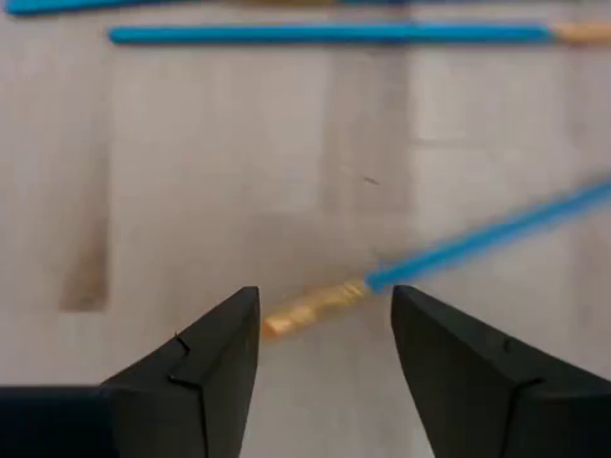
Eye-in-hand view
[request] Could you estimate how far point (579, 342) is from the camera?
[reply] 12.2 centimeters
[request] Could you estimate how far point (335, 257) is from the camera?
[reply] 12.4 centimeters
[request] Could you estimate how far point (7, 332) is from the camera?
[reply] 12.7 centimeters
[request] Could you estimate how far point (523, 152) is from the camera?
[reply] 12.3 centimeters
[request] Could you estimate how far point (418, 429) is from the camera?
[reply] 12.3 centimeters
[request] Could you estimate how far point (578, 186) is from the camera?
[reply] 12.2 centimeters
